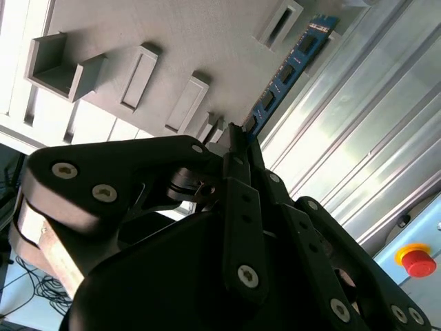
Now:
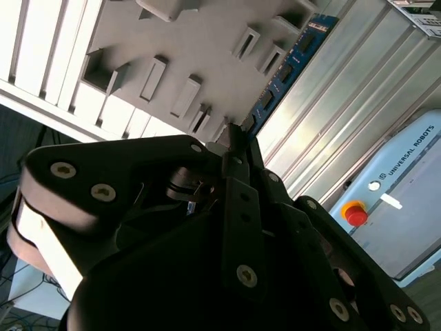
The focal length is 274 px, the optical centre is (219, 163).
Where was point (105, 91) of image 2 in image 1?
[66, 94]
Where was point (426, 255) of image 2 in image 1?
out of view
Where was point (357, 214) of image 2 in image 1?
[422, 263]
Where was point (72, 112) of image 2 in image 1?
[29, 122]
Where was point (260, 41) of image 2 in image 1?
[301, 19]
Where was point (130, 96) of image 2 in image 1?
[108, 102]
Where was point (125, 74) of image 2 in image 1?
[99, 70]
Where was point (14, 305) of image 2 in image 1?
[5, 319]
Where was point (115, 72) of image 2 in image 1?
[79, 66]
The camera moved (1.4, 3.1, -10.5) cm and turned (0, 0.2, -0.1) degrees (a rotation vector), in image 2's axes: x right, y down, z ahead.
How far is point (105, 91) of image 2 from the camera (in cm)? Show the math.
Same point in image 1: (66, 94)
Lens distortion: small
Without the rotation = (66, 94) rotated by (0, -0.2, 0.1) degrees = (65, 94)
Shift in x = 65 - 105 = -40 px
Pixels from centre = 65 - 219 = -154 px
Depth = (focal length * move right - pixels from centre * move ahead) / shift = (274 * 1.4 - (-154) * (-10.5)) / (-40) = (383.6 - 1617) / (-40) = -1233.4 / (-40) = 30.8 cm
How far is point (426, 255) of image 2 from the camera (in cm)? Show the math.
Same point in image 1: out of view, so can't triangulate
Estimated depth: about 46.9 cm
